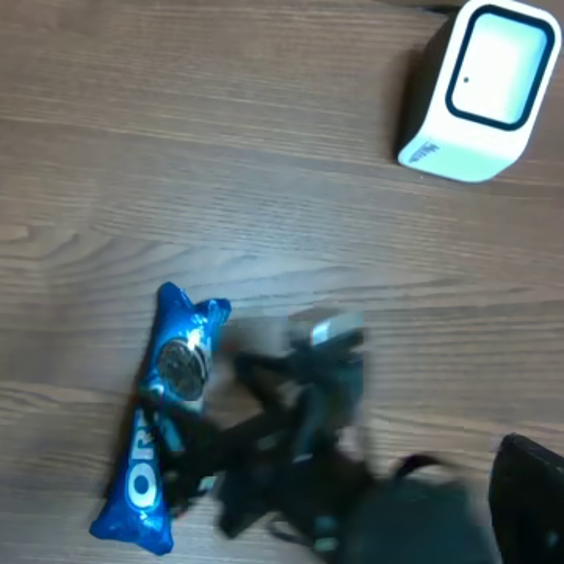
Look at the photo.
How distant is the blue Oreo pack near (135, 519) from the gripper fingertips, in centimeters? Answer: 30.0
